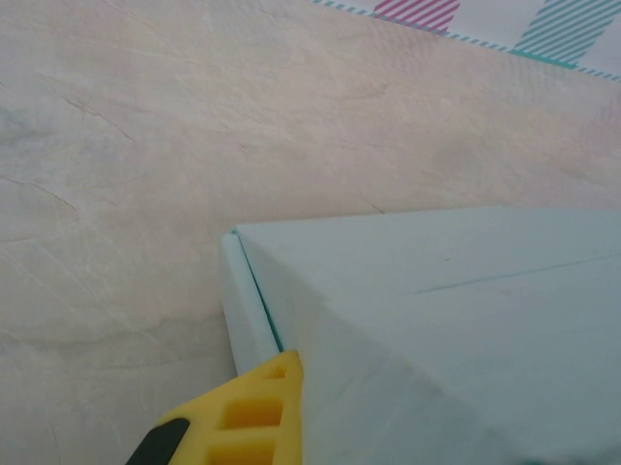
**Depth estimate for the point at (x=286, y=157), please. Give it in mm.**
236

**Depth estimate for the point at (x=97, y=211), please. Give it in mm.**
184

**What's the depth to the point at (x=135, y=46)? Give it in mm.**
265

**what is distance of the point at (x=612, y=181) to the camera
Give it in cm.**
31.0

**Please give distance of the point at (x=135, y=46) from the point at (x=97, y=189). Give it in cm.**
13.3

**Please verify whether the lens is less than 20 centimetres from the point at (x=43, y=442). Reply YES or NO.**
YES

